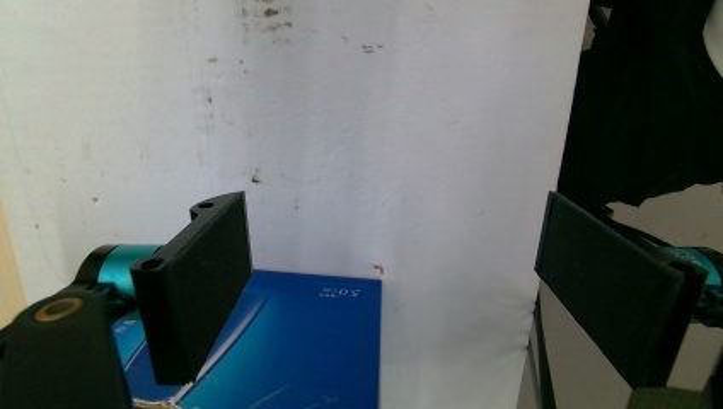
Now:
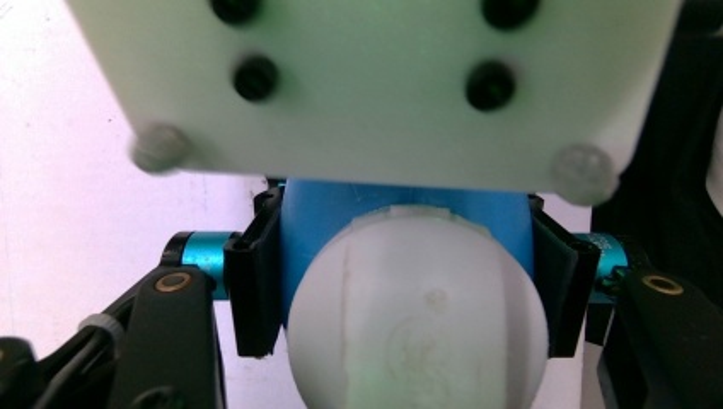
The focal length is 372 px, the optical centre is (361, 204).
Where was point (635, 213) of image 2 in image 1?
[627, 69]
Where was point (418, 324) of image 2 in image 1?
out of view
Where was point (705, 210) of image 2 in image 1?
[697, 58]
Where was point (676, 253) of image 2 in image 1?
[660, 105]
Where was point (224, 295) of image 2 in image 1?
on the gripper
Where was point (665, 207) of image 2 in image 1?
[659, 58]
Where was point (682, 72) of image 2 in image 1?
out of view
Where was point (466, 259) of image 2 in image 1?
out of view
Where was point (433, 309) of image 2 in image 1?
out of view
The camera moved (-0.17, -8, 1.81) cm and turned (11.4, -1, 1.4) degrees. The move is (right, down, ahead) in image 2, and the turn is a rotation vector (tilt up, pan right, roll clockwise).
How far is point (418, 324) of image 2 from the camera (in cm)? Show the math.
Match in image 1: out of view, so can't triangulate
Depth ≈ 5.7 cm
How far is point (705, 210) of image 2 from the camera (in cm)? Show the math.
Match in image 1: (697, 58)
Lens distortion: small
Without the rotation = (697, 58) rotated by (-11.4, 1, -1.4) degrees = (686, 129)
Shift in y = 129 - 210 = -81 px
Pixels from centre = 129 - 204 = -75 px
Depth = (focal length · move down - pixels from centre · move ahead) / shift = (372 · (-8) - (-75) · 1.81) / (-81) = (-2976 - (-135.75)) / (-81) = -2840.25 / (-81) = 35.1 cm
